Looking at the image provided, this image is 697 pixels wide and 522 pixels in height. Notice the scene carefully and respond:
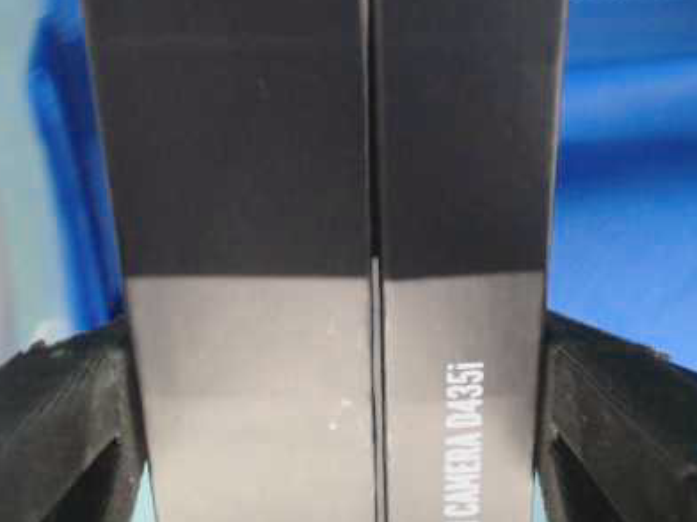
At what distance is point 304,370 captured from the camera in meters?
0.144

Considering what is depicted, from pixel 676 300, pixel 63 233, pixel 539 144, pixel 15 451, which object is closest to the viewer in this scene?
pixel 15 451

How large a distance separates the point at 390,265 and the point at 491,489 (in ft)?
0.116

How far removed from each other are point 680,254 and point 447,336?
0.128 metres

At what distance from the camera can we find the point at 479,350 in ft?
0.472

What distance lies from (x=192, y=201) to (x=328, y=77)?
2.2cm

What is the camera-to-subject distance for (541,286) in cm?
14.1

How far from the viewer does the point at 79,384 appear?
131mm

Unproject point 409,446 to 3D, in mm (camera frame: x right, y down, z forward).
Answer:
(8, 24, 149)

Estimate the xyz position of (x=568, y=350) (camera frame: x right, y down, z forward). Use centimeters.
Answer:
(2.7, 1.1, 13.9)

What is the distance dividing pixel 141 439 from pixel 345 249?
0.038 m

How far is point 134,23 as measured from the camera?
0.410ft

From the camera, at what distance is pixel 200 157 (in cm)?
13.2

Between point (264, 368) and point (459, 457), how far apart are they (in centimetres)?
2.9

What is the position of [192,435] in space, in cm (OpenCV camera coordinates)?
(-2.0, 2.3, 14.7)

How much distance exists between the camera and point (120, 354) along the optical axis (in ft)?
0.480

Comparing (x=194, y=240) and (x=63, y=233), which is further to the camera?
(x=63, y=233)

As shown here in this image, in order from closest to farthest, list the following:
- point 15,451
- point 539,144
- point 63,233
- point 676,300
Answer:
point 15,451
point 539,144
point 63,233
point 676,300

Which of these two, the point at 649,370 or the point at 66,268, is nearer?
the point at 649,370

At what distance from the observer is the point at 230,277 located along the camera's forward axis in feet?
0.454

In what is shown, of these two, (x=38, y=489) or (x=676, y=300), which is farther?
(x=676, y=300)

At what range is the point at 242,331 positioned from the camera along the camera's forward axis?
0.141 m
